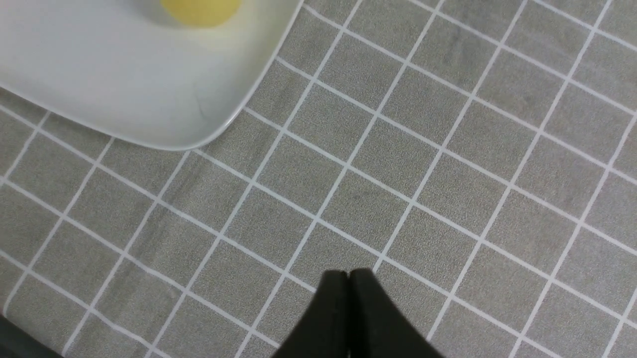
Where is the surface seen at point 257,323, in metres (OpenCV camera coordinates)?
(-0.045, 0.086, 0.285)

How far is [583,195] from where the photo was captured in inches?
11.48

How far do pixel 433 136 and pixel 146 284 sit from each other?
210 mm

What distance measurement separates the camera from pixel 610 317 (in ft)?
0.921

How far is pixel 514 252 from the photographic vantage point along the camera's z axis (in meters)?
0.288

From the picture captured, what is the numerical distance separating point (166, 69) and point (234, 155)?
2.86 inches

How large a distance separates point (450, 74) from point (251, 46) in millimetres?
134

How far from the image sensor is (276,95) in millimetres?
306

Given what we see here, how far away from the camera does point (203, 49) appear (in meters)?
0.303

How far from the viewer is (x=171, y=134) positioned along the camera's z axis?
289mm

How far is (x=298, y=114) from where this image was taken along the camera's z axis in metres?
0.304

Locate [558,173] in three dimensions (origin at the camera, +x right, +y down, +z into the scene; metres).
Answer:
(0.149, -0.009, 0.294)

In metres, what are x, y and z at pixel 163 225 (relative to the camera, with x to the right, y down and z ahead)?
(-0.107, 0.025, 0.295)

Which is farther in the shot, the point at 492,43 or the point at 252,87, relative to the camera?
the point at 492,43

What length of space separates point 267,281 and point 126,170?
0.120 m

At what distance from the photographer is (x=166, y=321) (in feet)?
0.939

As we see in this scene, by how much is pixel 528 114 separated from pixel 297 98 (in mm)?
153

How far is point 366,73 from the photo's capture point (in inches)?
12.07

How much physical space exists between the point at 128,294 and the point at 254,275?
0.081m

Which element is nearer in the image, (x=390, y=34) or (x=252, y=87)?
(x=252, y=87)
